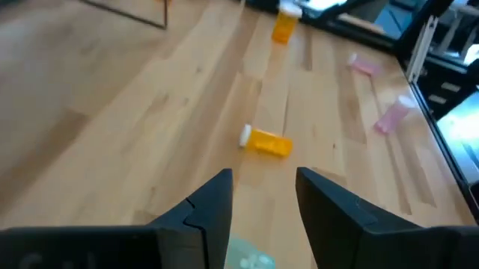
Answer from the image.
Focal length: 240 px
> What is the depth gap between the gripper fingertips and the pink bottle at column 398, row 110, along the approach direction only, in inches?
Approx. 10.1 inches.
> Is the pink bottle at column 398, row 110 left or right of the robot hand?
Right.
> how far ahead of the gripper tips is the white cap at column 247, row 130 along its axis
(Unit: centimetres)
Approx. 18.1 centimetres.
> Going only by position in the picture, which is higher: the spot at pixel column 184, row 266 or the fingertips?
The fingertips.
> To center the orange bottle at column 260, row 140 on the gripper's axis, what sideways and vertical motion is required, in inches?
0.4 inches to the right and 1.9 inches down.
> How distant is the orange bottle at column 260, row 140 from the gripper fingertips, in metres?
Approx. 0.183 metres.
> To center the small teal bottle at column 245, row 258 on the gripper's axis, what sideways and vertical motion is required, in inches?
0.3 inches to the left and 4.6 inches down.
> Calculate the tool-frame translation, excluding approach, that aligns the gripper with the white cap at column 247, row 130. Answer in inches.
0.2 inches to the left and 1.5 inches down.
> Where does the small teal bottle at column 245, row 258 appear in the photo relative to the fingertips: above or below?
Below.
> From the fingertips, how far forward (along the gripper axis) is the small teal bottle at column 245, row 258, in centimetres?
Approx. 6.6 centimetres.
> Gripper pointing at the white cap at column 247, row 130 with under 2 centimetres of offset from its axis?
No.
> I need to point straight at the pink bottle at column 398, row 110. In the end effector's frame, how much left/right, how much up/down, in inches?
8.8 inches to the right and 1.2 inches down.
